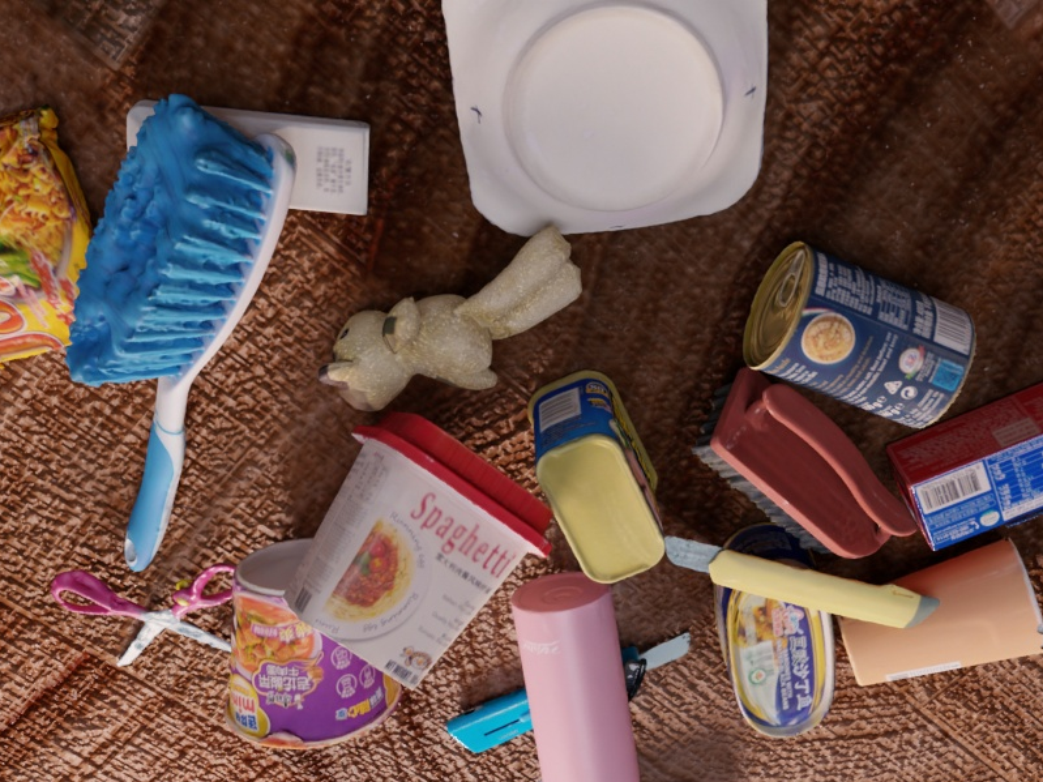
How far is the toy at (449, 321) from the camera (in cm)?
67.2
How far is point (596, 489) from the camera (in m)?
0.683
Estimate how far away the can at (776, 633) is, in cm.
80.0
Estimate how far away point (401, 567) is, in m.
0.612
